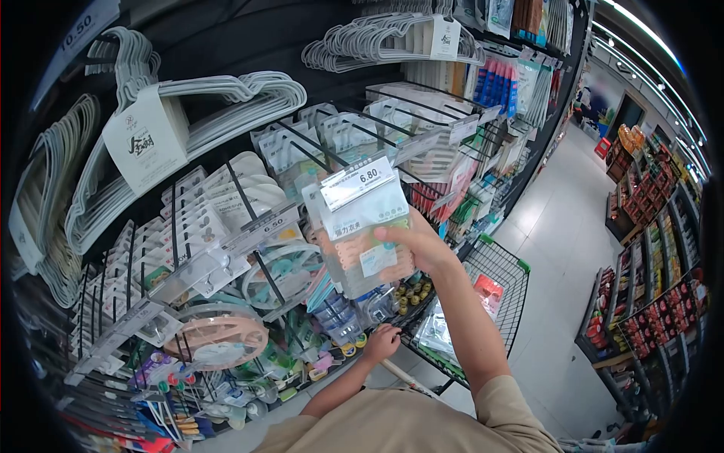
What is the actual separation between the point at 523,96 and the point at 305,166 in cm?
85.2

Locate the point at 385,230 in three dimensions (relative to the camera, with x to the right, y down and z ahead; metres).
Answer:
(0.029, -0.003, 0.305)

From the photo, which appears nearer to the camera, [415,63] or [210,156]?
[210,156]

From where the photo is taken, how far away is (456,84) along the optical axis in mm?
554

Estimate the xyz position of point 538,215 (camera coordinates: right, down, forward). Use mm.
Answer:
(2185, -217, 2287)

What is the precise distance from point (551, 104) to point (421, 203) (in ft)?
3.583

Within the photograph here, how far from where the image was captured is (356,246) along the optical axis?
0.319 meters

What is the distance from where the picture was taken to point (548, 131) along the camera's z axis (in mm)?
1168

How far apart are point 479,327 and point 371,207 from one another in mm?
263

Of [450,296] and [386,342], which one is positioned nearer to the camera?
[450,296]

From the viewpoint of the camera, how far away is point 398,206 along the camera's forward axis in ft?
1.018

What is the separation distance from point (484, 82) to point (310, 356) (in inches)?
50.45

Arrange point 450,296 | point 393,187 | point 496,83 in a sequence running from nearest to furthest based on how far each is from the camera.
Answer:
1. point 393,187
2. point 450,296
3. point 496,83

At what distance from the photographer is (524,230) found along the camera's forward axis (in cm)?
218.1

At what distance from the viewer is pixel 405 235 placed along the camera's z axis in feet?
1.019

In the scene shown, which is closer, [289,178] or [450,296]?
[450,296]

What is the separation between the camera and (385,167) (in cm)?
29.4

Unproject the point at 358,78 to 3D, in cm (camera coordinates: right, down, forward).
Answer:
(-1.5, -48.2, 60.6)

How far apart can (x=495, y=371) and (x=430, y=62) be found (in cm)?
75.8

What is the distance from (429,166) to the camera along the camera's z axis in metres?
0.652

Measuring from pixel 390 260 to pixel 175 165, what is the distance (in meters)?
0.331

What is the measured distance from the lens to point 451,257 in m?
0.339

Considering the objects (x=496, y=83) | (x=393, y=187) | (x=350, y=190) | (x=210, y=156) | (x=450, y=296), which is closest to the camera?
(x=350, y=190)
